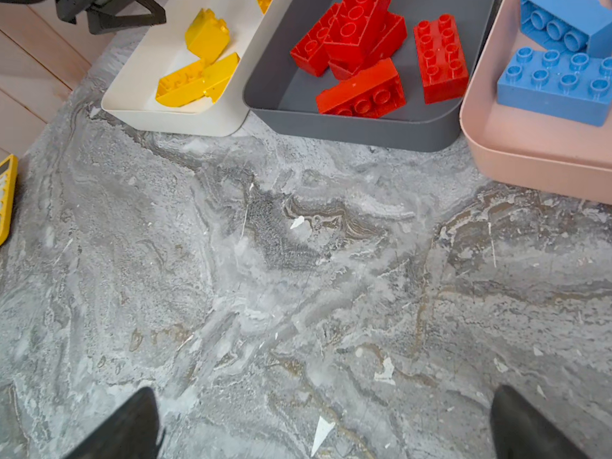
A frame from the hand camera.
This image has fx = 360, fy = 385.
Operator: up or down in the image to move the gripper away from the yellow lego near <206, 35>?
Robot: down
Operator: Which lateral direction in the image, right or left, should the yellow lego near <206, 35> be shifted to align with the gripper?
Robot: right
